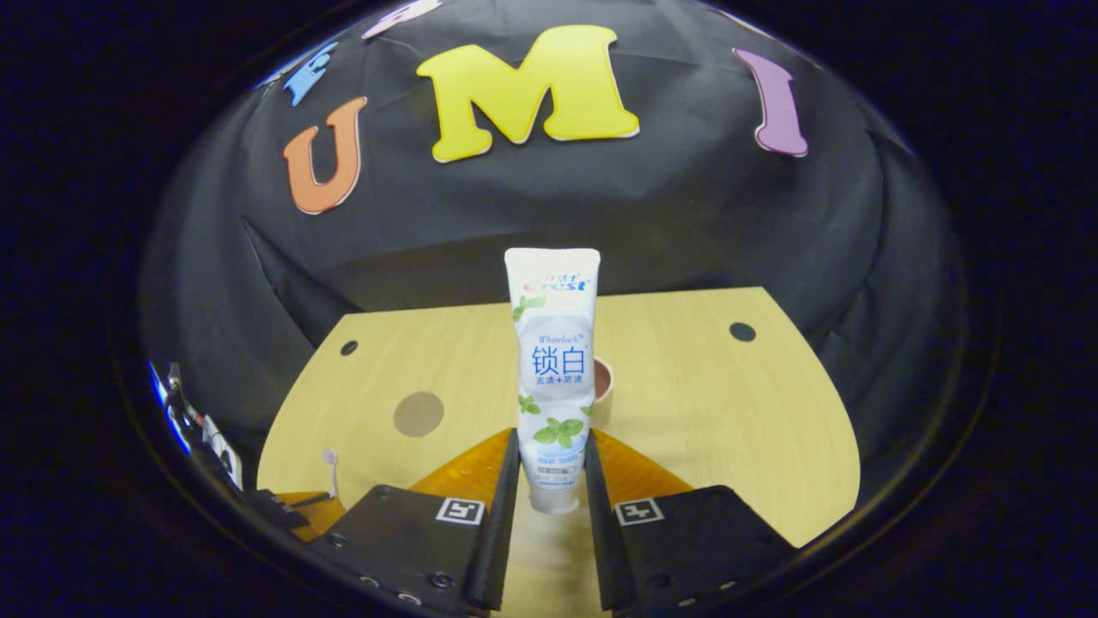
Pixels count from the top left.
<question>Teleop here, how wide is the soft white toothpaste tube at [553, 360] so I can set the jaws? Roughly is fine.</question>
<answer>~3 cm</answer>
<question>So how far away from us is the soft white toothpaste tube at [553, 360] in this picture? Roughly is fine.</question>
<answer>~12 cm</answer>
